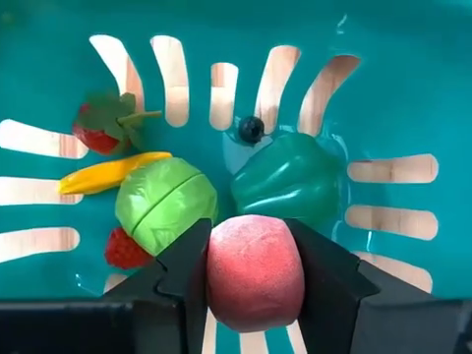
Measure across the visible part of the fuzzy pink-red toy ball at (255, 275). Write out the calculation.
Physical size ~ 2.9 cm
Endpoints: (251, 216), (259, 329)
Apparent size = sqrt((259 - 251)**2 + (329 - 216)**2) = 113 px
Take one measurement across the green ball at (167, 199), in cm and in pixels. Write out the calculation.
Physical size ~ 4.7 cm
Endpoints: (122, 226), (206, 177)
Apparent size = sqrt((206 - 122)**2 + (226 - 177)**2) = 97 px
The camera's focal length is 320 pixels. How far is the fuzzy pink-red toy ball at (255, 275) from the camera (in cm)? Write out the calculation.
Distance = focal length * physical size / apparent size = 320 * 2.9 / 113 = 8.2 cm
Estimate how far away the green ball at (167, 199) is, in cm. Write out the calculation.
Distance = focal length * physical size / apparent size = 320 * 4.7 / 97 = 15.5 cm
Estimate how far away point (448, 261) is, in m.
0.130
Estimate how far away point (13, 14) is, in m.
0.116
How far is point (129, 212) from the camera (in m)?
0.150
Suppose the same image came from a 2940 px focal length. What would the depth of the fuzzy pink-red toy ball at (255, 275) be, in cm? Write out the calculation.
Distance = focal length * physical size / apparent size = 2940 * 2.9 / 113 = 75.5 cm
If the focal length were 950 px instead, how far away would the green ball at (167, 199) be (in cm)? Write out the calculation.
Distance = focal length * physical size / apparent size = 950 * 4.7 / 97 = 46.0 cm
